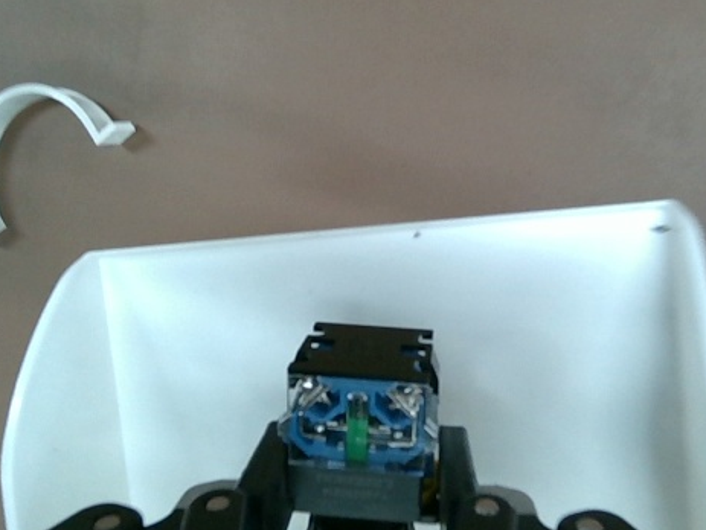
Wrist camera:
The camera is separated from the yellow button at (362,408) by 14 centimeters.
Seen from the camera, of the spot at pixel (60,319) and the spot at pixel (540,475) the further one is the spot at pixel (60,319).
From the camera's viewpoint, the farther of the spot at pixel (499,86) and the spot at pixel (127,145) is the spot at pixel (127,145).
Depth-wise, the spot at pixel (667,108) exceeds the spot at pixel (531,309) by 15 centimeters.
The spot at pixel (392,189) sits 45 centimeters from the camera.
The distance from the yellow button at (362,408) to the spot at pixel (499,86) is 34 centimeters.
